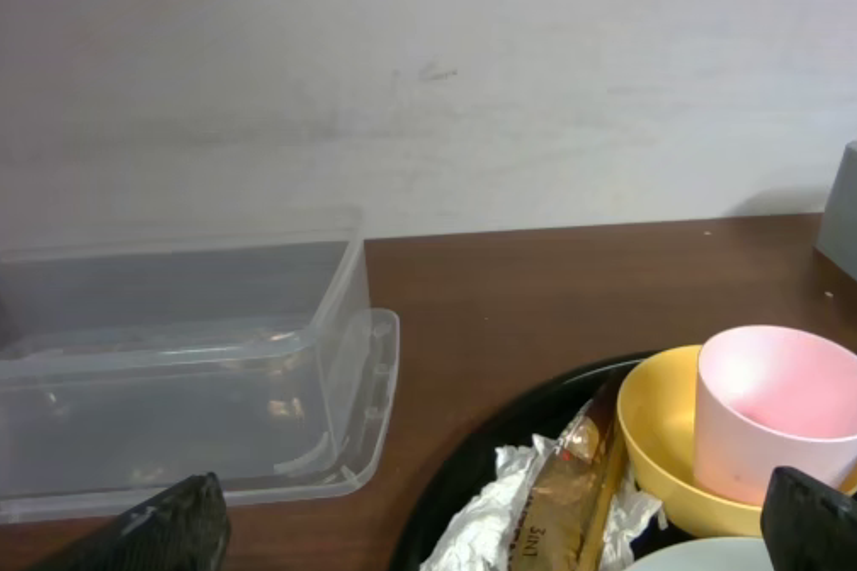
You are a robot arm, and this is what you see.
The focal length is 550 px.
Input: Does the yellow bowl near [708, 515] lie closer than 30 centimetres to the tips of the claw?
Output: yes
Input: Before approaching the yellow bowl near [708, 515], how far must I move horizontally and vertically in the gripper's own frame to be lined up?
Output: It's 9 centimetres to the right and 12 centimetres down in the gripper's frame.
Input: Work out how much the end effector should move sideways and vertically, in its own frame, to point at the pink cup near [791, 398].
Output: The sideways and vertical offset from the gripper's axis to the pink cup near [791, 398] is 15 centimetres to the right and 9 centimetres down.
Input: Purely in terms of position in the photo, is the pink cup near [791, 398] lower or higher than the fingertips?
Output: In the photo, the pink cup near [791, 398] appears higher than the fingertips.
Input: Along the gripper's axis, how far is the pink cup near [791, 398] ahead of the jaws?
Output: The pink cup near [791, 398]: 16 centimetres.
